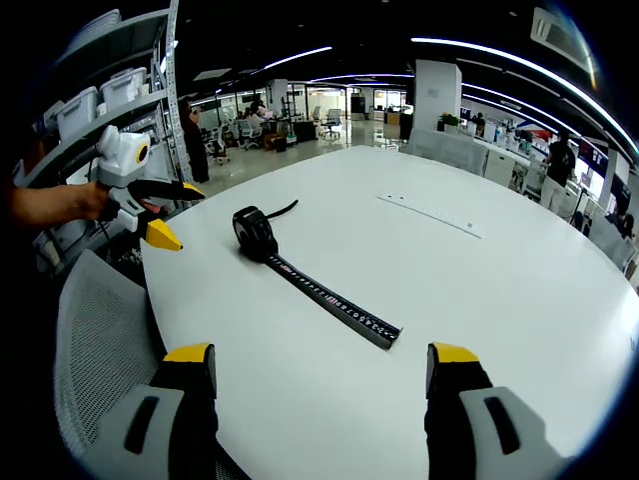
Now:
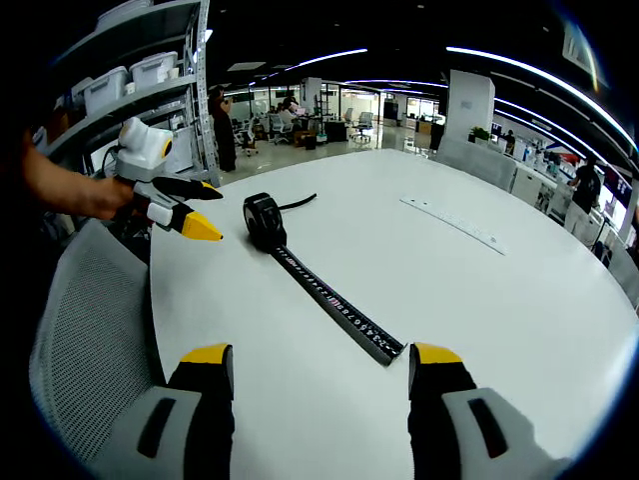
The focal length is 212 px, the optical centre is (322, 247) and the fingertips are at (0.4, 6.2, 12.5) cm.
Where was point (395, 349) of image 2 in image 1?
[392, 333]
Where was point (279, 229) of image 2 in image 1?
[270, 239]
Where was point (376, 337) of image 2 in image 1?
[375, 326]
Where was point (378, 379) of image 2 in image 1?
[382, 362]
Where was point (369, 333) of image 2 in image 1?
[368, 323]
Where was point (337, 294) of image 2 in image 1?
[334, 293]
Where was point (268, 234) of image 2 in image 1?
[260, 245]
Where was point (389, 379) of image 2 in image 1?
[391, 361]
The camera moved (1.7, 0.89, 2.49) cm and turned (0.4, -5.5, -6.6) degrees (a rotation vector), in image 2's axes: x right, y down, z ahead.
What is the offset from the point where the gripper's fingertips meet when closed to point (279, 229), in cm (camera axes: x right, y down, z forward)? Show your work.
Match in image 1: (270, 239)
Lens distortion: small
Corrected for the turn = (270, 239) rotated by (-0.4, 5.5, 6.6) degrees = (292, 236)
Disparity in x = 292 - 279 = 13 px
Pixels from centre = 292 - 322 = -30 px
Depth = (focal length * move right - pixels from centre * move ahead) / disparity = (212 * 1.7 - (-30) * 2.49) / 13 = (360.4 - (-74.7)) / 13 = 435.1 / 13 = 33.5 cm
Right of the camera ≈ -7.1 cm
Down from the camera ≈ -2.8 cm
Offset = (right, down, depth) - fingertips = (-7.1, -2.8, 33.5) - (0.4, 6.2, 12.5) = (-7.5, -9.0, 21.0) cm
Would closing now pinch that exact spot? no
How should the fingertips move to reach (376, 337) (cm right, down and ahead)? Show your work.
Match in image 1: (375, 326)
Lens distortion: too large to triangulate
Estimated depth ≈ 20.9 cm
Right of the camera ≈ 5.8 cm
Down from the camera ≈ 9.8 cm
Offset = (right, down, depth) - fingertips = (5.8, 9.8, 20.9) - (0.4, 6.2, 12.5) = (5.4, 3.6, 8.4) cm
Would closing now pinch that exact spot? no
